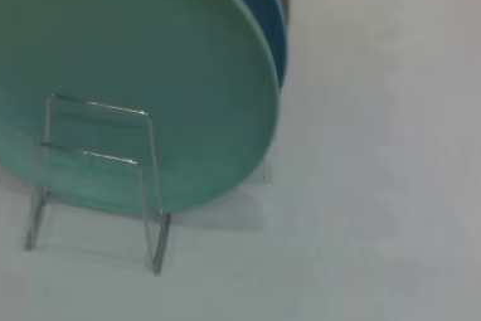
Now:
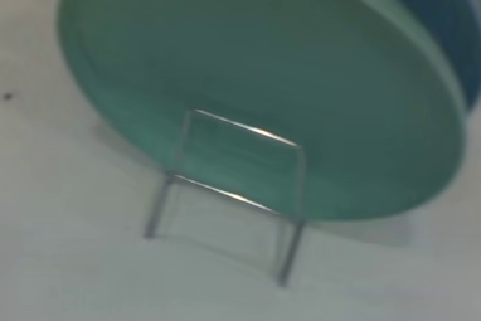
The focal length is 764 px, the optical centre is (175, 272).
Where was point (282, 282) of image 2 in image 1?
[157, 270]
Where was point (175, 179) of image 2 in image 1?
[49, 200]
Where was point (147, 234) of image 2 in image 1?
[27, 246]
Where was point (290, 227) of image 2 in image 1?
[157, 225]
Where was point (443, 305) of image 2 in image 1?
[299, 270]
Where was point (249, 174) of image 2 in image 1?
[114, 180]
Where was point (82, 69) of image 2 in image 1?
out of view
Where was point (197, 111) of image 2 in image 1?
[58, 121]
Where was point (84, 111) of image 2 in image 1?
out of view
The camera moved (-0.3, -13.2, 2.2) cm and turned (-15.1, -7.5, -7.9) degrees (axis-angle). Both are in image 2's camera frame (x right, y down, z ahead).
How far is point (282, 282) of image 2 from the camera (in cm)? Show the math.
Match in image 1: (157, 270)
Lens distortion: small
Corrected for the turn = (157, 270) rotated by (15.1, 7.5, 7.9) degrees = (274, 68)
Parallax in y = 68 - 282 = -214 px
Pixels from centre = 68 - 272 = -204 px
Depth = (focal length * move down - pixels from centre * move ahead) / parallax = (764 * (-13.2) - (-204) * 2.2) / (-214) = (-10084.8 - (-448.8)) / (-214) = -9636 / (-214) = 45.0 cm
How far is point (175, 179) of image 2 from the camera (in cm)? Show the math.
Match in image 1: (49, 200)
Lens distortion: small
Corrected for the turn = (49, 200) rotated by (15.1, 7.5, 7.9) degrees = (172, -22)
Parallax in y = -22 - 179 = -201 px
Pixels from centre = -22 - 272 = -294 px
Depth = (focal length * move down - pixels from centre * move ahead) / parallax = (764 * (-13.2) - (-294) * 2.2) / (-201) = (-10084.8 - (-646.8)) / (-201) = -9438 / (-201) = 47.0 cm
